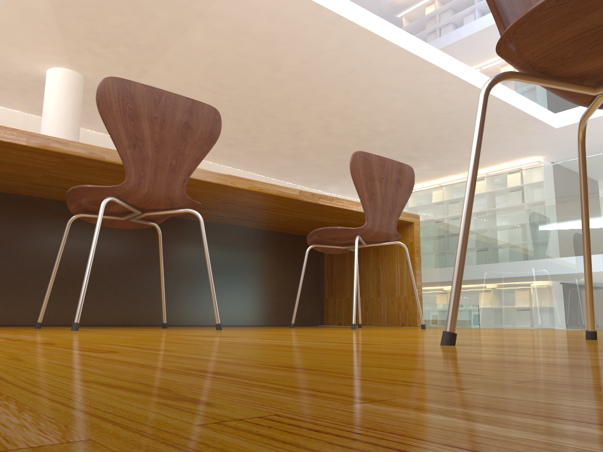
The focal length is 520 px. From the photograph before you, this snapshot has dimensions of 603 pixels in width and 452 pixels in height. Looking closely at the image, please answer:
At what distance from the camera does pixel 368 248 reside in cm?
306

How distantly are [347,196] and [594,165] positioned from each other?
9239 millimetres

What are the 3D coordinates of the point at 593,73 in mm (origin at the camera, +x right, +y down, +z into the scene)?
(385, -201, 687)

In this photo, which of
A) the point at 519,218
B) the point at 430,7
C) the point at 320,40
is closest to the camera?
the point at 519,218

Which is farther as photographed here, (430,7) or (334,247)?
(430,7)

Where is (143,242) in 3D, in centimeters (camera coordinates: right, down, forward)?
(-78, 8, 259)

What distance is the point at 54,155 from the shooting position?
5.62ft

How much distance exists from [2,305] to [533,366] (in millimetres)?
2313

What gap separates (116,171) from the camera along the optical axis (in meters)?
1.90

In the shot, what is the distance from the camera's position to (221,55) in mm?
6057

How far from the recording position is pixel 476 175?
66 cm

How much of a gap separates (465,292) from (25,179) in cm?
209

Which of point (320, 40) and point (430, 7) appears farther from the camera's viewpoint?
point (430, 7)

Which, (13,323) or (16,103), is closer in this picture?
(13,323)

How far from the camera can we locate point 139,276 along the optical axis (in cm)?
255

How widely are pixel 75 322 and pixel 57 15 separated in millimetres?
4983

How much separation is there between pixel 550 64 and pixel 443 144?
25.8ft

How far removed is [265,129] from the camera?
26.4 feet

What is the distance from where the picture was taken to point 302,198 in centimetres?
233

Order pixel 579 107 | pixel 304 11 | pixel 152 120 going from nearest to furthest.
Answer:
1. pixel 152 120
2. pixel 304 11
3. pixel 579 107

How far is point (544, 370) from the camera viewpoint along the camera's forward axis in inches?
11.8

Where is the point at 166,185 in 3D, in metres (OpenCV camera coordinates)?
(-0.39, -0.12, 1.53)

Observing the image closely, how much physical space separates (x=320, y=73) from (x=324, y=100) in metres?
0.71
